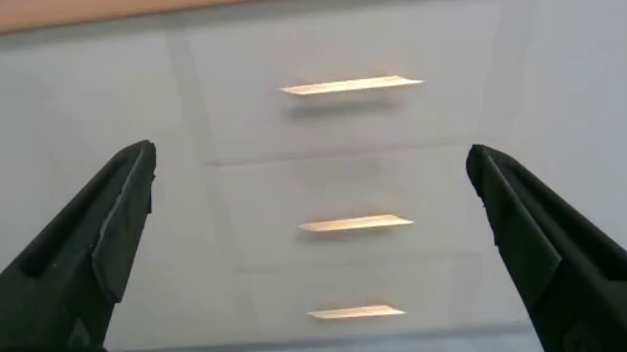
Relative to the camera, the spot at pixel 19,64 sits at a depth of 19 inches.
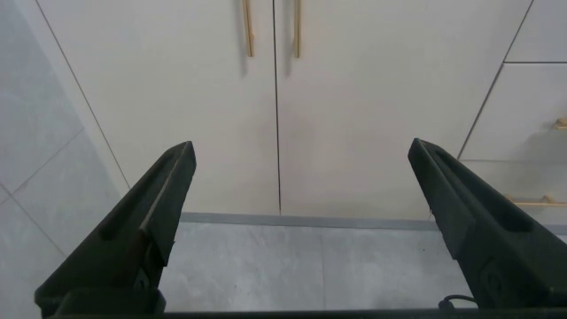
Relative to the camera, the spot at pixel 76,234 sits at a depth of 25 inches.
